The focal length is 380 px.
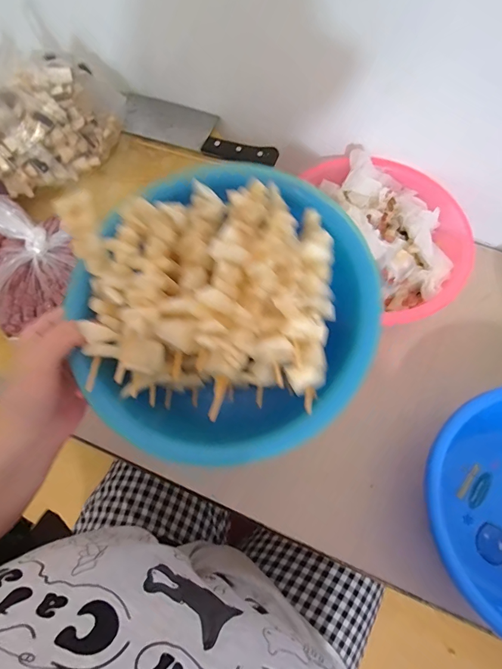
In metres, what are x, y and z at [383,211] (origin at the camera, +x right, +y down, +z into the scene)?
(0.153, -0.142, 0.446)

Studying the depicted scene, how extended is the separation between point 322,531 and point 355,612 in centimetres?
23.2

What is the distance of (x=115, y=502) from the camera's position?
536 mm

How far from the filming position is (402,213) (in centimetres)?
44.3

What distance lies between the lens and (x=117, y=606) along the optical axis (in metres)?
0.22

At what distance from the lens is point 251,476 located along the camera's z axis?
40.3cm

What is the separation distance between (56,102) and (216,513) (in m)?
0.57

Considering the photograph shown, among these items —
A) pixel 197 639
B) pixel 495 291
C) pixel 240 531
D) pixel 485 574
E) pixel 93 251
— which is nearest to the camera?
pixel 197 639

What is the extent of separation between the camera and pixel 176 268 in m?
0.28

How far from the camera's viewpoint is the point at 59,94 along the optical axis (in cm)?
42.6

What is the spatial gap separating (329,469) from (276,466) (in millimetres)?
58

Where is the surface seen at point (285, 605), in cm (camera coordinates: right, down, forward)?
(4.4, 34.1, 46.4)

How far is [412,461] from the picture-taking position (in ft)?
1.32

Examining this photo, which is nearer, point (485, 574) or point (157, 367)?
point (157, 367)

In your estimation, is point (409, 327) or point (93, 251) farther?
point (409, 327)

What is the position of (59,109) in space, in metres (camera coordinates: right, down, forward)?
(-0.210, -0.246, 0.425)

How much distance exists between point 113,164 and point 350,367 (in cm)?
42.8

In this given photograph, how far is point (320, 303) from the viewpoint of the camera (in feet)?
0.89

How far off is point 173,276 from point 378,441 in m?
0.29

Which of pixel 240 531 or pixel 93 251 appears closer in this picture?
pixel 93 251

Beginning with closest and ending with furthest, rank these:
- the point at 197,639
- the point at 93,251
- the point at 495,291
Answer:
the point at 197,639 → the point at 93,251 → the point at 495,291

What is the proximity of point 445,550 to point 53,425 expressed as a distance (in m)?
0.33

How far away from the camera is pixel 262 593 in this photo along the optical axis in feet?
1.48
